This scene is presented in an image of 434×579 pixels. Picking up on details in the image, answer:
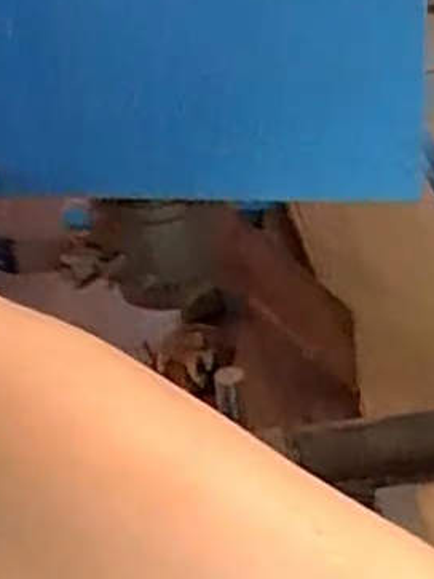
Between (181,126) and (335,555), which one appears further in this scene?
(181,126)

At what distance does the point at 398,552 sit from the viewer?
0.29m

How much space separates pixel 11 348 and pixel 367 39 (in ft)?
0.61

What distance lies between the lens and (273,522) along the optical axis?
0.29 meters

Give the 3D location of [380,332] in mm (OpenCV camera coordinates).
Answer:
(107, 28, 653)

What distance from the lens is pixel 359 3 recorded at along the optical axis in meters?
0.38

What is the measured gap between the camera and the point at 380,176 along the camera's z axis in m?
0.42

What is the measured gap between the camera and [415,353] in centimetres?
64.4

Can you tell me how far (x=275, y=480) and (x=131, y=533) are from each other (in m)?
0.04

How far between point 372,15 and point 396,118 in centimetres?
4.6

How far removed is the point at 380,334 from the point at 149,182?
0.26m

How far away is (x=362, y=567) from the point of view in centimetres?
28.2

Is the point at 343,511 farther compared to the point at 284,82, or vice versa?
the point at 284,82

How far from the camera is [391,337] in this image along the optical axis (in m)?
0.65

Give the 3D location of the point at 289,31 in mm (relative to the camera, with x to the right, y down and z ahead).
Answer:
(29, -105, 394)

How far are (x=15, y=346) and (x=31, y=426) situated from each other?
28mm

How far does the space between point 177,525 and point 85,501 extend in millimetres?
28

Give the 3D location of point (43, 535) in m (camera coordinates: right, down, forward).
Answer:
(-0.050, 0.071, 0.290)

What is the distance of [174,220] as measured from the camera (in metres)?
0.51

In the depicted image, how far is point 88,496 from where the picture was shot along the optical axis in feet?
0.96

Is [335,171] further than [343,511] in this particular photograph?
Yes
